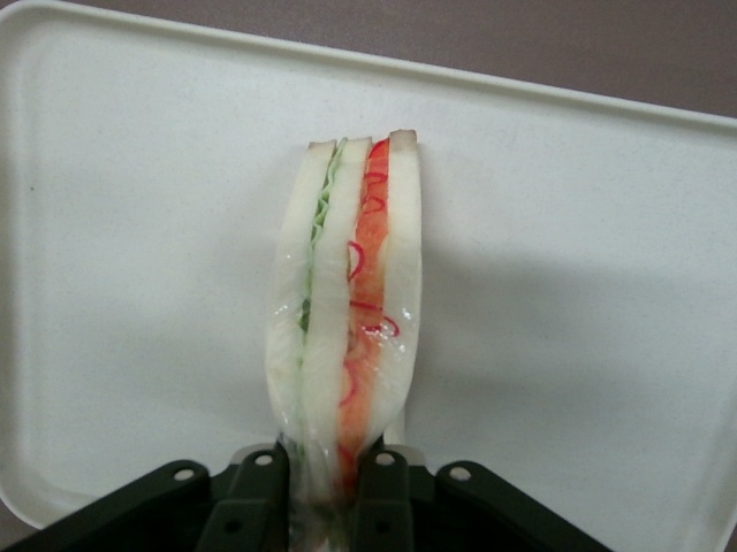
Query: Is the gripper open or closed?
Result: The gripper is closed on the end of a wrapped item.
Query: What's the depth of pixel 678,527 in this frame? Answer in mm.
Result: 230
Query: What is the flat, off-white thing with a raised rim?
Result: A tray
Query: camera to pixel 701,458 distance pls
Answer in mm.
Result: 221
Query: The cream tray at 599,265 vs the sandwich at 347,299: is the first one nearer the camera? Reply YES or NO.
Result: NO
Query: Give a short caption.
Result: Gripper holding a wrapped sandwich over a tray
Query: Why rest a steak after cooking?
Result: So it keeps more of its juices
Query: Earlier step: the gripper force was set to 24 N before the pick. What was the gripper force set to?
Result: 24 N
